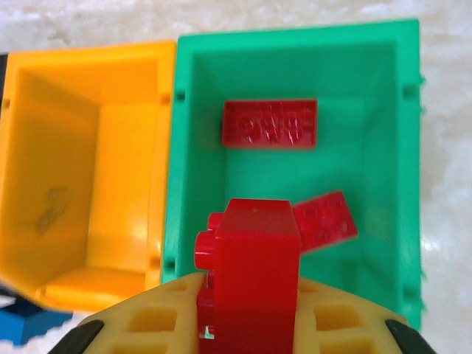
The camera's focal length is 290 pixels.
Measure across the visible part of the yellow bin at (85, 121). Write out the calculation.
Physical span ≈ 18.1 cm
Opposite edges: (73, 310), (90, 48)
Span in pixels = √((90 − 73)² + (310 − 48)²) = 263 px
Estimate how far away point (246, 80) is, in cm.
18.0
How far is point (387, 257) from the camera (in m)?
0.139
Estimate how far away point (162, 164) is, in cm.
15.6
